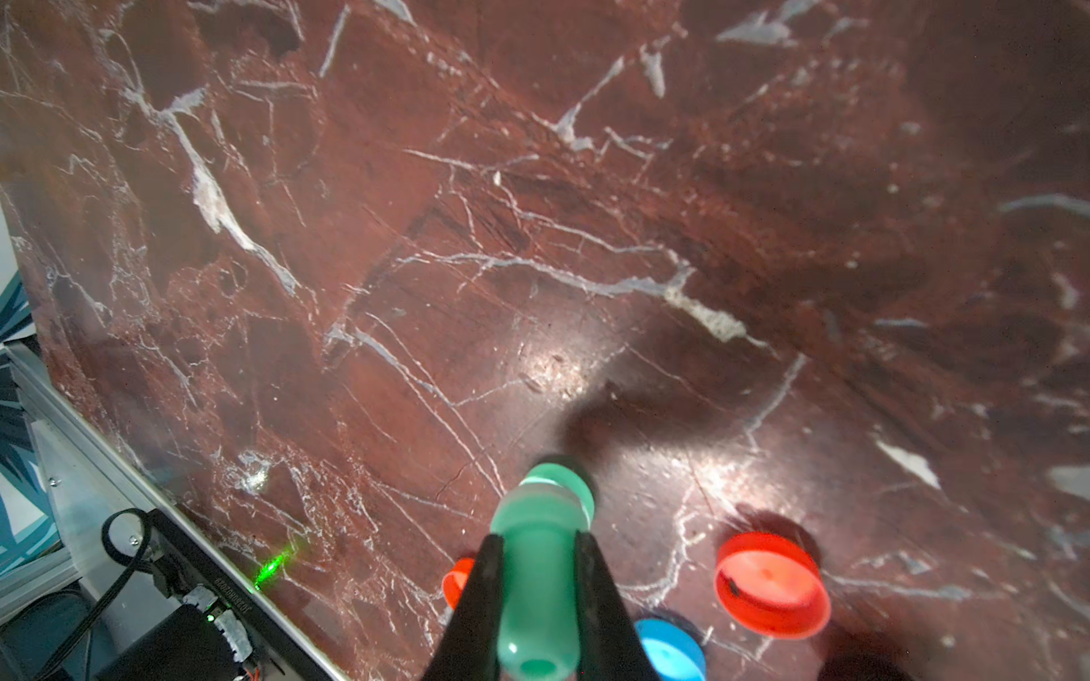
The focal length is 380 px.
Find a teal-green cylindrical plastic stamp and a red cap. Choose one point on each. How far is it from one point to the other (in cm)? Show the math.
Teal-green cylindrical plastic stamp: pixel (546, 509), depth ≈ 9.6 cm
Red cap: pixel (770, 589), depth ≈ 10.9 cm
Gap in the image plane ≈ 6.9 cm
Depth gap = 10.9 − 9.6 = 1.3 cm
Straight-line distance = √(gap in the image plane² + depth gap²) = √(6.9² + 1.3²) = 7.0 cm
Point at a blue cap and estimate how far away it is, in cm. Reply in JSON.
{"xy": [675, 656], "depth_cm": 12.6}
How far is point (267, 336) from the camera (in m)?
0.175
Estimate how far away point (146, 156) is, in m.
0.173
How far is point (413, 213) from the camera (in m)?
0.122
